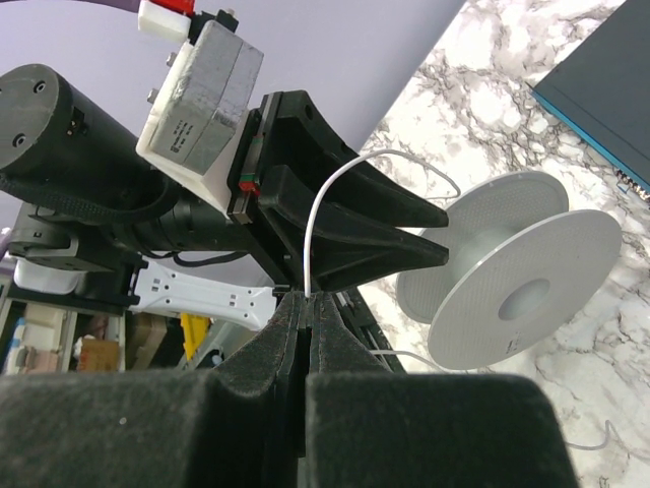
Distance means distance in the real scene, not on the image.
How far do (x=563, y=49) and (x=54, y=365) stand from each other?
2521mm

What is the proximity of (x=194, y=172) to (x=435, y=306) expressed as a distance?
0.33 m

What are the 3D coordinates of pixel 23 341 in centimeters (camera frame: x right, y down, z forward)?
(-161.7, 50.4, 209.6)

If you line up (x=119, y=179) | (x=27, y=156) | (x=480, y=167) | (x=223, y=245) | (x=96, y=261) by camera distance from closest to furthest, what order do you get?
(x=27, y=156), (x=119, y=179), (x=223, y=245), (x=96, y=261), (x=480, y=167)

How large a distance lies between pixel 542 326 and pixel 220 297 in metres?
0.40

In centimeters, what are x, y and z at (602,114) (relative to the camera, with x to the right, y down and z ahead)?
(28.8, -13.8, 41.3)

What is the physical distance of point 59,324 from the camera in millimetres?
2296

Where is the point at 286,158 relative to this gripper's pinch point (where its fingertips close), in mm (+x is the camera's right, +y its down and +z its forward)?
(-15, -66, 60)

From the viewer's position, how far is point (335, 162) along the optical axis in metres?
0.22

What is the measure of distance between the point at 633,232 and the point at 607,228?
112 millimetres

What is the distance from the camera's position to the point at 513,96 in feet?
1.82

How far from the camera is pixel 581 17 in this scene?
50.9cm

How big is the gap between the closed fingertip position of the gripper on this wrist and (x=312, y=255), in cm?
8.2

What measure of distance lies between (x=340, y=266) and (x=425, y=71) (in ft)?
1.97

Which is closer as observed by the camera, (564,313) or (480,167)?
(564,313)

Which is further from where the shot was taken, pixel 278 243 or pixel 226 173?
pixel 278 243

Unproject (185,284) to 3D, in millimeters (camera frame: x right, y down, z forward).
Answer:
(-191, 51, 534)

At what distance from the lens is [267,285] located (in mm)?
917

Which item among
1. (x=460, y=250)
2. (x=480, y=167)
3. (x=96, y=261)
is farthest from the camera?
(x=480, y=167)

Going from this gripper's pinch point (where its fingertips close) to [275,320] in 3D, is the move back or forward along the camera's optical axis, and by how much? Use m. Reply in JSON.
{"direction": "back", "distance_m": 0.041}

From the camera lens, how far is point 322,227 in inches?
7.72

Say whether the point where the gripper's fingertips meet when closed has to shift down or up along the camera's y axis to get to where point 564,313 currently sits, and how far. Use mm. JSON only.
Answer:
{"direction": "down", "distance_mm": 50}

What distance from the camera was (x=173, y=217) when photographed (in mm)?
230

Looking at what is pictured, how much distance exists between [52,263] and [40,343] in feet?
7.82

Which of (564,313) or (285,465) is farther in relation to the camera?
(564,313)

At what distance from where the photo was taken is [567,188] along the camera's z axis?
46.3 centimetres

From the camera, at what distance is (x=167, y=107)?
0.14m
